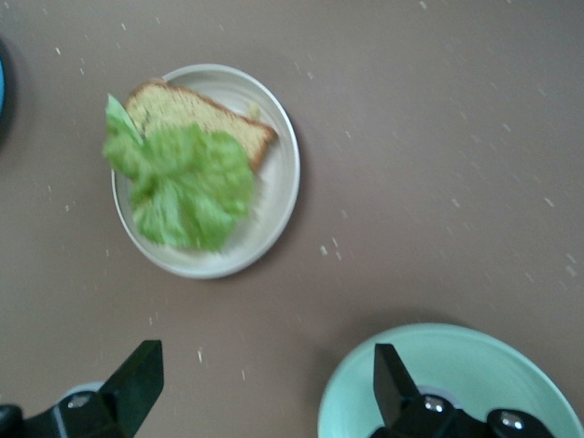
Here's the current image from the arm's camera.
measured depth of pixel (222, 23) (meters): 0.362
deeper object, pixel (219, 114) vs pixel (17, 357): pixel (17, 357)
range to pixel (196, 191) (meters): 0.335
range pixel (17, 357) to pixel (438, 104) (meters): 0.550
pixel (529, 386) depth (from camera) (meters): 0.272
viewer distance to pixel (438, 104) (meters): 0.304
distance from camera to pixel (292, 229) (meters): 0.342
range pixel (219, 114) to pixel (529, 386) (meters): 0.340
